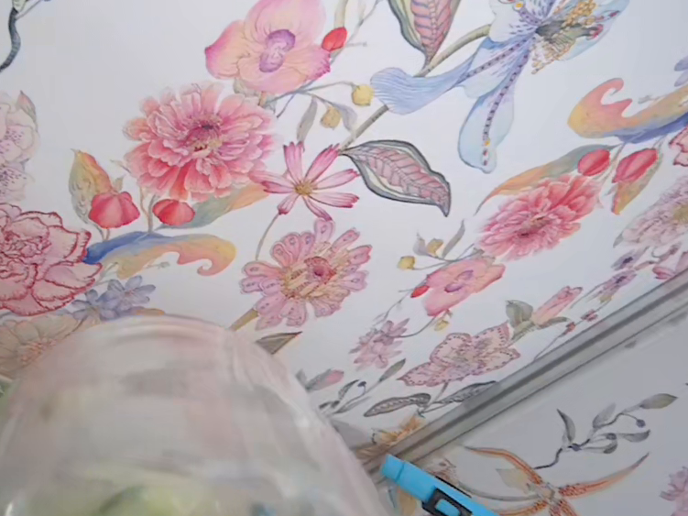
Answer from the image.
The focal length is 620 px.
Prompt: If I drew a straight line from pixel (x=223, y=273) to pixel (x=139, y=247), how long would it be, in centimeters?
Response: 9.8 cm

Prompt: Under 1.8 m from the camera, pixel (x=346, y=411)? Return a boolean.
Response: True

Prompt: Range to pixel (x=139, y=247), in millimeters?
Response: 523 mm

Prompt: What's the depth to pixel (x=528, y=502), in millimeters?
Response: 981 mm

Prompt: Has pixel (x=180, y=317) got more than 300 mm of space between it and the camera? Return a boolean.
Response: True

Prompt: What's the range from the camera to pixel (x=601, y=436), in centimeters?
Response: 96.8 cm

